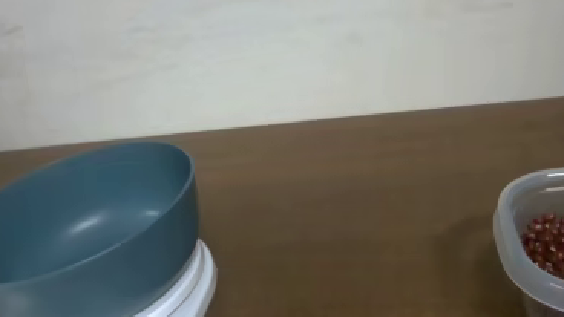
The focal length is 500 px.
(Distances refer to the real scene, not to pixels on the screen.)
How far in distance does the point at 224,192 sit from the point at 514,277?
0.34 m

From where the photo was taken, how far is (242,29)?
1.996 feet

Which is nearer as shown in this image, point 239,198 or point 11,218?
point 11,218

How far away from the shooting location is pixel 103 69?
0.68m

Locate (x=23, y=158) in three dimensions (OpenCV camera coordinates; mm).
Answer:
(-371, 1, 739)

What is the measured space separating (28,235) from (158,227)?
0.514 feet

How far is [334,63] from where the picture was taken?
601 millimetres

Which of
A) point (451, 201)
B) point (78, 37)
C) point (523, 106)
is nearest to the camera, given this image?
point (451, 201)

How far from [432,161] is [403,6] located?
0.18 meters

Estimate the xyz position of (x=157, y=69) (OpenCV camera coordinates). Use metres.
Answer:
(-0.160, -0.115, 0.660)

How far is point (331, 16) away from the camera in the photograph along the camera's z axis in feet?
1.89

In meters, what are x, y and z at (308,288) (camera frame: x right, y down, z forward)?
(0.020, 0.097, 0.366)

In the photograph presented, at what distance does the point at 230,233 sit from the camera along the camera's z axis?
453 millimetres

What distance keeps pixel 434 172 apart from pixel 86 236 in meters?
0.31

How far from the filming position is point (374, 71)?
0.59 meters

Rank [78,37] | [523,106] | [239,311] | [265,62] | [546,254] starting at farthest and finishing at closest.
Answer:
1. [78,37]
2. [265,62]
3. [523,106]
4. [239,311]
5. [546,254]

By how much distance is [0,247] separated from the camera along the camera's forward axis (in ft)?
1.21

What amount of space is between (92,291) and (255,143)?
0.35 m

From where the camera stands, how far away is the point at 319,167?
20.83 inches

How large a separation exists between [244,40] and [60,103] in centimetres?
29.3

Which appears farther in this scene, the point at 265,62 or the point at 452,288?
the point at 265,62

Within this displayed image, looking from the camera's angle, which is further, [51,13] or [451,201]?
[51,13]

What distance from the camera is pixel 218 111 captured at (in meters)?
0.67
